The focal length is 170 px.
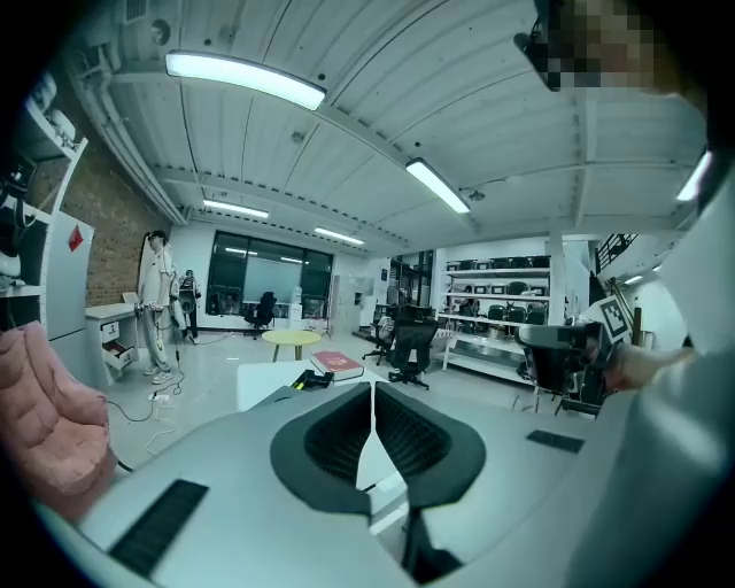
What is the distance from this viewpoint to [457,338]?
2.923 m

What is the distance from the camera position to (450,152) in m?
1.543

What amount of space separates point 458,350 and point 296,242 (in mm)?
5051

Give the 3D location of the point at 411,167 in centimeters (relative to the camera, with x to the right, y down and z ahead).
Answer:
(41.2, -133.2, 151.7)

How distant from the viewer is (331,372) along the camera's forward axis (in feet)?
2.349

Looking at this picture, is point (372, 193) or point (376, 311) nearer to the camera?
point (372, 193)

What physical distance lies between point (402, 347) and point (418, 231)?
2.998 meters

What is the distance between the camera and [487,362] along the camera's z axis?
9.543ft

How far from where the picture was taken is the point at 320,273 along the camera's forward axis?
5.213 metres

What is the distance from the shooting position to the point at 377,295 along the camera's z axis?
19.657ft

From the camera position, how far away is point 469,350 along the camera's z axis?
333.0cm

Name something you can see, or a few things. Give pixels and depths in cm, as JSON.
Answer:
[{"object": "box", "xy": [307, 380], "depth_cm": 66.2}]

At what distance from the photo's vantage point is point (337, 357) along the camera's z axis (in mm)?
902

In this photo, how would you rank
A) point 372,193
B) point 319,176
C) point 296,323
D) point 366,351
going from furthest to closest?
1. point 296,323
2. point 366,351
3. point 372,193
4. point 319,176

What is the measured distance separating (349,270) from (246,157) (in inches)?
161.26

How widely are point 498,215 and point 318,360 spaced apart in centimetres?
361.5

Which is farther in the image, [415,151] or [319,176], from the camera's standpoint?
[319,176]

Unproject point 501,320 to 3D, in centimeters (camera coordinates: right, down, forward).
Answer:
(218.1, 40.7, 251.6)
